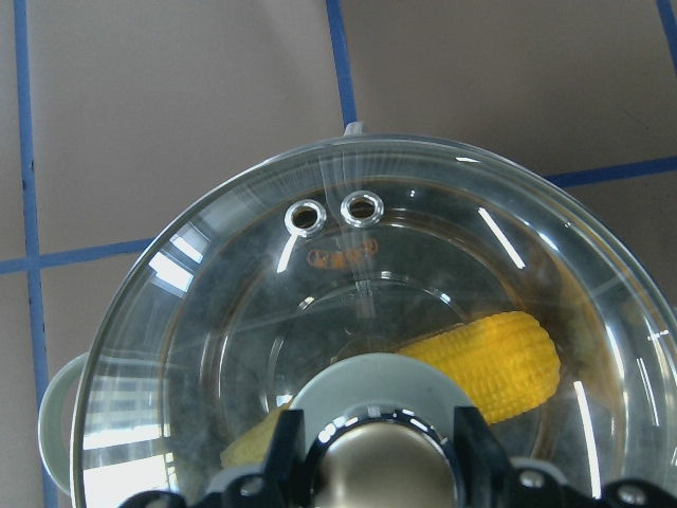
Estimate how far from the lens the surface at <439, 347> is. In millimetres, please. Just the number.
246

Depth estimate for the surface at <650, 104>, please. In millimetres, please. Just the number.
345

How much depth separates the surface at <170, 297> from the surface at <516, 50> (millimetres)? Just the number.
131

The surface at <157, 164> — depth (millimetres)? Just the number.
360

